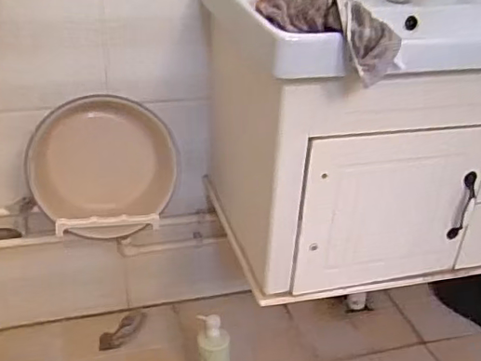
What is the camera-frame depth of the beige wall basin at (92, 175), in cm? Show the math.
Edge pixels: (24, 167), (178, 167)
Real size parallel to the image plane ≈ 30.4 cm
Apparent size = 178 - 24 = 154 px
Focal length ≈ 550 px
Depth = focal length · real size / apparent size = 550 · 30.4 / 154 = 108.6 cm
